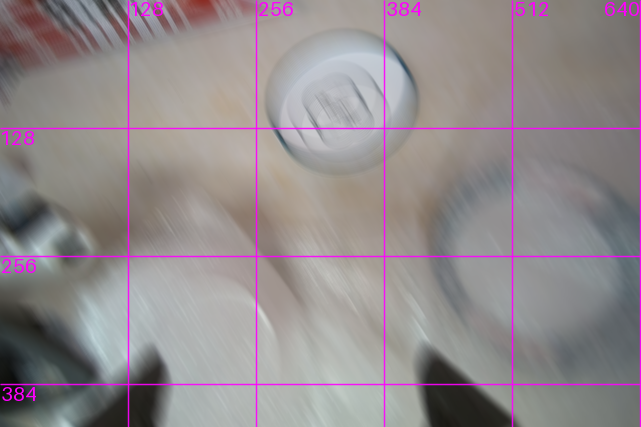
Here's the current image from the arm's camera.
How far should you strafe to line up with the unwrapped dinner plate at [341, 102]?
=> 72 millimeters to the right
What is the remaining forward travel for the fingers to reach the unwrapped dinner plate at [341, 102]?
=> approximately 321 millimeters
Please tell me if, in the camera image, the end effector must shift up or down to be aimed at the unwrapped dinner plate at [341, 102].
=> up
